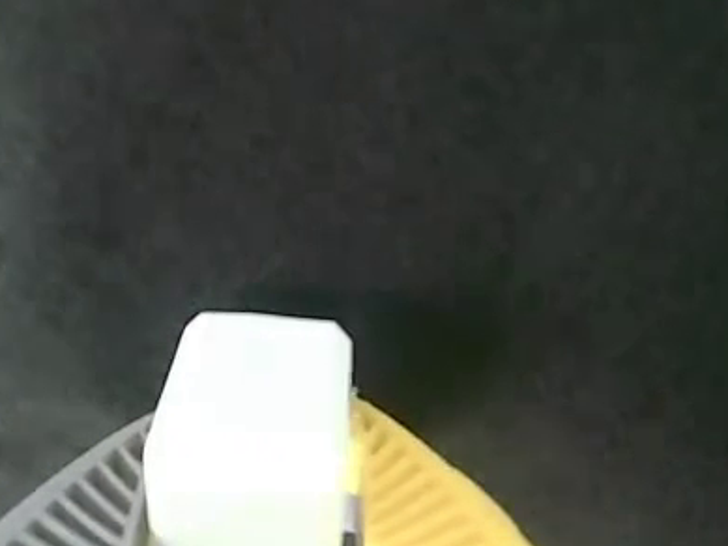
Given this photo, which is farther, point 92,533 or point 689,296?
point 689,296

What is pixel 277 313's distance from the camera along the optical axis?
0.15 metres

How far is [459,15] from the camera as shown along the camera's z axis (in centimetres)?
13.7

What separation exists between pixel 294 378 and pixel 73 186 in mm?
59

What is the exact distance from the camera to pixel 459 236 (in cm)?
14.7

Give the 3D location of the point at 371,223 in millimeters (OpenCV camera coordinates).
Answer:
(1, -9, 147)

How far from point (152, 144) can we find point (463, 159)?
0.173ft

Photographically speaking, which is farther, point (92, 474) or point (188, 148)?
point (188, 148)

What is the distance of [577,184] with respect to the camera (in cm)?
14.5

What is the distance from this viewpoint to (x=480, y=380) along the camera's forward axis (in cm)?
15.6

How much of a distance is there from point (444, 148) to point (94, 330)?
71 millimetres

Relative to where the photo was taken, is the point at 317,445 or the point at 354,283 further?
the point at 354,283

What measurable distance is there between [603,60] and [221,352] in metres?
0.07

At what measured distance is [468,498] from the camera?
111 mm

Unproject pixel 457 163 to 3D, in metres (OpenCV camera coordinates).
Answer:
(0.015, -0.018, 0.144)

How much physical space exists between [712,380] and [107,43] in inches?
4.68

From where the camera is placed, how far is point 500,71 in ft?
0.46

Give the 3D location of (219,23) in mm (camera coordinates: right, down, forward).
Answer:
(-24, -41, 139)

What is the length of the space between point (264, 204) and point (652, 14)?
0.07m

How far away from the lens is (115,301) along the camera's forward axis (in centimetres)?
15.1

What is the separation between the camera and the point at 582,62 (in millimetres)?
139
